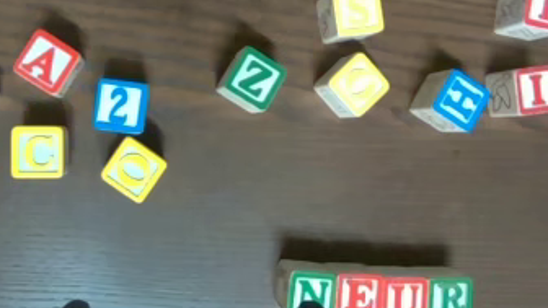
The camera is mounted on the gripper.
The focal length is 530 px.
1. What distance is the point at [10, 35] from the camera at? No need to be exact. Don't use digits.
thirty-one centimetres
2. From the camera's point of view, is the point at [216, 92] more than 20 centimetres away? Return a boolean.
true
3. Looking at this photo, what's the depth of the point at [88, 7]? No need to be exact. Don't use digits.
thirty-two centimetres
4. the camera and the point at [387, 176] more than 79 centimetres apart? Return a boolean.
false
